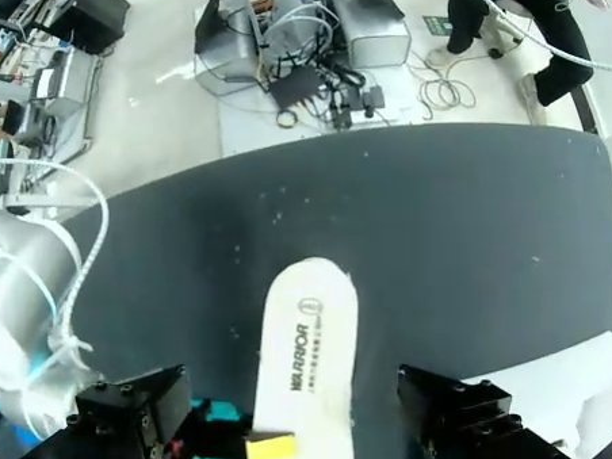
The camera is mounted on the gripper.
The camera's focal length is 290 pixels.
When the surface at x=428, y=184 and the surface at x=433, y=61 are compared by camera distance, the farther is the surface at x=433, y=61.
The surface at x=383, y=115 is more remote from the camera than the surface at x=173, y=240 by 0.573 m.
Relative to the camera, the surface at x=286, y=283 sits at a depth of 0.195 m.
